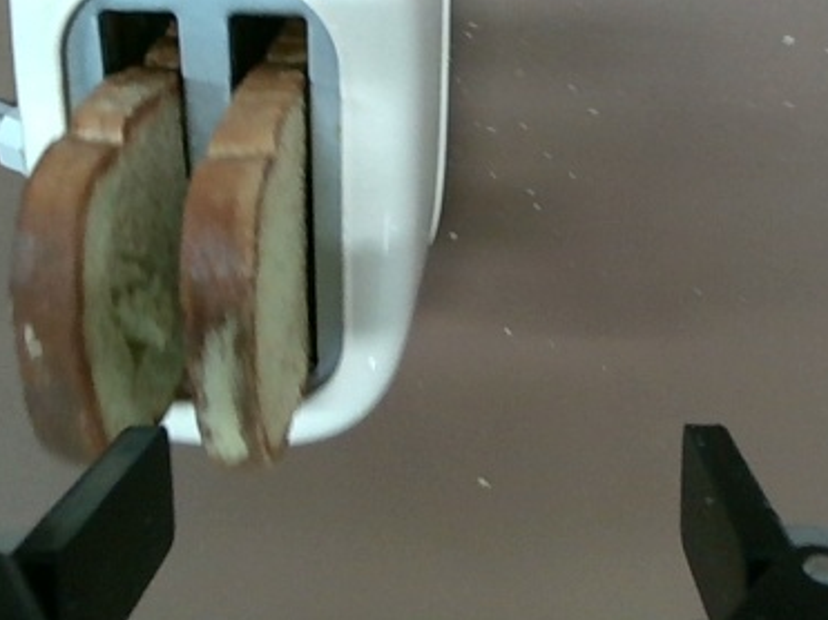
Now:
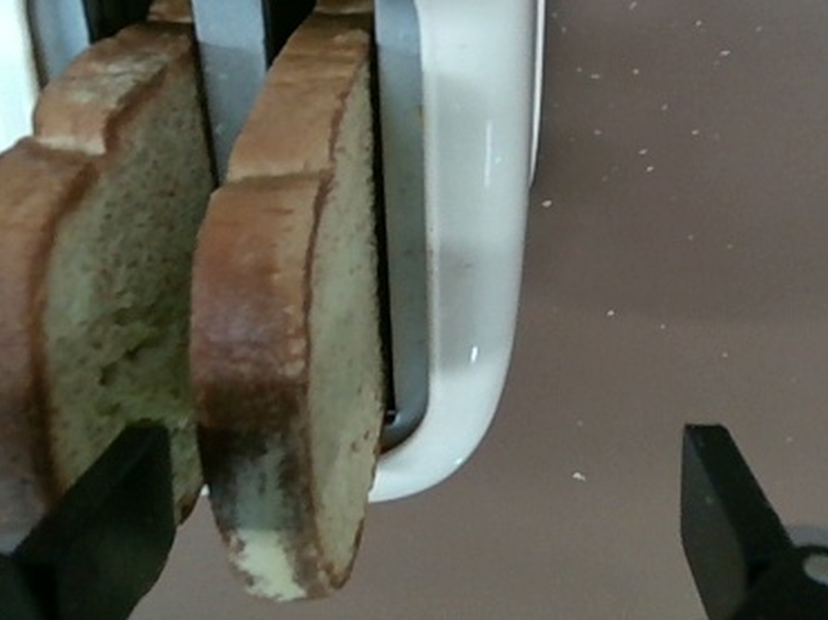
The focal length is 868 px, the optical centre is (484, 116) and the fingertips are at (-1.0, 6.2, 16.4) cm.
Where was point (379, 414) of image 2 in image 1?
[304, 360]
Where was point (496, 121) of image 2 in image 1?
[396, 142]
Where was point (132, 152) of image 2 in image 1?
[139, 146]
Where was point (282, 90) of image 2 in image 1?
[243, 105]
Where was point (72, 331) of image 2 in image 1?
[98, 256]
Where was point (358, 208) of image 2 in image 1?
[293, 193]
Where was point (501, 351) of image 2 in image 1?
[399, 326]
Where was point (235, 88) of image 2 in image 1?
[207, 111]
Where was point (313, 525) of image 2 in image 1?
[256, 391]
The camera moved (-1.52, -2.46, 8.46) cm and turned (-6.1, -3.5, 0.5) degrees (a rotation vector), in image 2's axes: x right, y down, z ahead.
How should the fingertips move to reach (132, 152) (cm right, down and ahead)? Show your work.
Match in image 1: (139, 146)
Lens distortion: small
Corrected for the turn = (139, 146) rotated by (6.1, 3.5, -0.5) degrees = (198, 57)
Shift in y = 57 - 152 = -95 px
Pixels from centre = 57 - 116 = -59 px
Depth = (focal length * move down - pixels from centre * move ahead) / shift = (868 * (-2.46) - (-59) * 8.46) / (-95) = (-2135.28 - (-499.14)) / (-95) = -1636.14 / (-95) = 17.2 cm
Right of the camera = (x - centre x) * depth / focal length = (132 - 484) * 17.2 / 868 = -7.0 cm
Down from the camera = (y - centre y) * depth / focal length = (152 - 116) * 17.2 / 868 = 0.7 cm
From the fingertips = (right, down, depth) - fingertips = (-7.0, 0.7, 17.2) - (-1.0, 6.2, 16.4) = (-6.0, -5.5, 0.8) cm
Would the fingertips close on that exact spot? no
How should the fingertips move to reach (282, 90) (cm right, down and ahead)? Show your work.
Match in image 1: (243, 105)
Lens distortion: small
Corrected for the turn = (243, 105) rotated by (6.1, 3.5, -0.5) degrees = (297, 15)
Shift in y = 15 - 90 = -75 px
Pixels from centre = 15 - 116 = -101 px
Depth = (focal length * move down - pixels from centre * move ahead) / shift = (868 * (-2.46) - (-101) * 8.46) / (-75) = (-2135.28 - (-854.46)) / (-75) = -1280.82 / (-75) = 17.1 cm
Right of the camera = (x - centre x) * depth / focal length = (282 - 484) * 17.1 / 868 = -4.0 cm
Down from the camera = (y - centre y) * depth / focal length = (90 - 116) * 17.1 / 868 = -0.5 cm
From the fingertips = (right, down, depth) - fingertips = (-4.0, -0.5, 17.1) - (-1.0, 6.2, 16.4) = (-3.0, -6.7, 0.7) cm
Would the fingertips close on that exact spot? no
